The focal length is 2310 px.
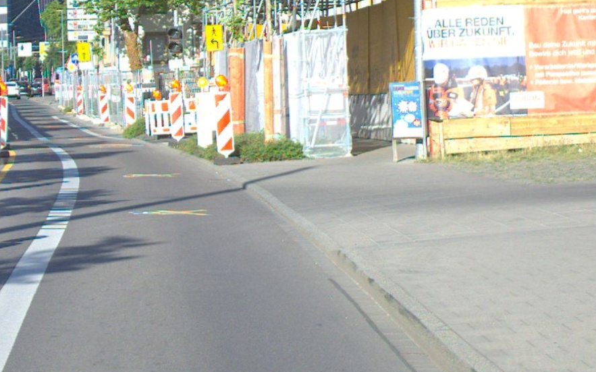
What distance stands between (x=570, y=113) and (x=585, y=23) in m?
1.42

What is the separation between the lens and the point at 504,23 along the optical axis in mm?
36265

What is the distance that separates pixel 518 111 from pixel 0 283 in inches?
774

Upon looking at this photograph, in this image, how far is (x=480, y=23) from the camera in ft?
119

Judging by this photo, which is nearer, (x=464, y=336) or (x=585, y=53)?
(x=464, y=336)

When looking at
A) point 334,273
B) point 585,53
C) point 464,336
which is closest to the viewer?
point 464,336

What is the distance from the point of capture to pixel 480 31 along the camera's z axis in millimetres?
36265

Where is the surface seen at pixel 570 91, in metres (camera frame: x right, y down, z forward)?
(4.25, -1.47, 36.28)

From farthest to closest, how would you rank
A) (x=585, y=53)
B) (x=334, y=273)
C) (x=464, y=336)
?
(x=585, y=53), (x=334, y=273), (x=464, y=336)

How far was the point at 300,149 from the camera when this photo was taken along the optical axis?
135 ft

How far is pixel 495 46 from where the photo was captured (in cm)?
3633

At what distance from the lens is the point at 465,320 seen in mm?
13774

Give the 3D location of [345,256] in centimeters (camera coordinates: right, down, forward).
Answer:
(40, 60, 1991)

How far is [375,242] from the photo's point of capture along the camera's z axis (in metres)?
20.8

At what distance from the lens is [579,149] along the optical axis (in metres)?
35.5

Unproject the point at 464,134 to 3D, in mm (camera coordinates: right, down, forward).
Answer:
(2615, -802, 36409)

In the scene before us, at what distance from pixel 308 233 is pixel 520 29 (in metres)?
13.6

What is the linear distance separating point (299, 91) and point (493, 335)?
98.3 feet

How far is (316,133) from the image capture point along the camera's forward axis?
42.3 metres

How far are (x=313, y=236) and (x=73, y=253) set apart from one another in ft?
10.1

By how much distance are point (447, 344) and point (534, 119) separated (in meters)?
23.6
